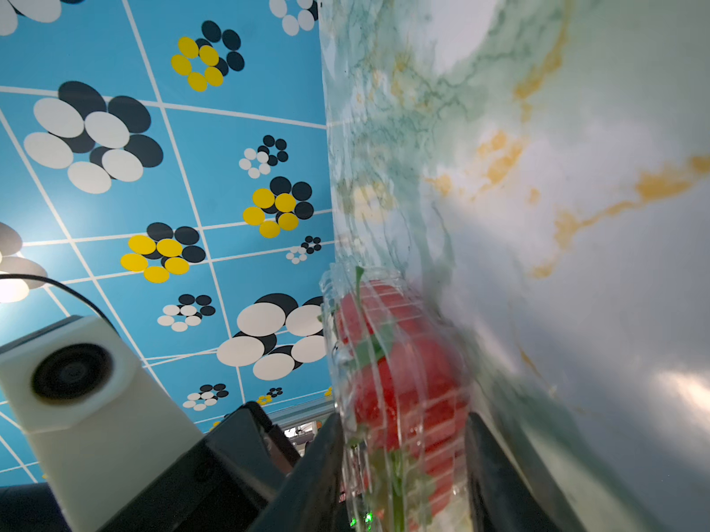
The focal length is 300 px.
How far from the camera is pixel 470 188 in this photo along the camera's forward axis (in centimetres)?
8.6

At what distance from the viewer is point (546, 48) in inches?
2.15

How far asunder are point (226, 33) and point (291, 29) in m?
0.07

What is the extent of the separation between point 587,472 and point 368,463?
0.195 feet

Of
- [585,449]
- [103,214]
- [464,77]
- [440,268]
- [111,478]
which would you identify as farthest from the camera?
[103,214]

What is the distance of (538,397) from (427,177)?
3.07 inches

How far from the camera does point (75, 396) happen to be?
0.460 ft

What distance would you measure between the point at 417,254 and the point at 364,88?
4.17 inches

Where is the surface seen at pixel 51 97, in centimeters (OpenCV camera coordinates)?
(-29.3, -15.4, 33.2)

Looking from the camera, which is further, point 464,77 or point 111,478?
point 111,478

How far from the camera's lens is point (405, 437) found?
91mm

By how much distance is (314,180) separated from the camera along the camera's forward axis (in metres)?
0.44

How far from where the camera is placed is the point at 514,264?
0.07 m

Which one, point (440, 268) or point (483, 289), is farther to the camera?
point (440, 268)

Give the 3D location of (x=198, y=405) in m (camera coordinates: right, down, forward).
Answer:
(-0.305, 0.259, 0.644)

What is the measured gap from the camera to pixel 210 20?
0.32 m

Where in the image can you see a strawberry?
(404, 368)

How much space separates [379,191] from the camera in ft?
0.58
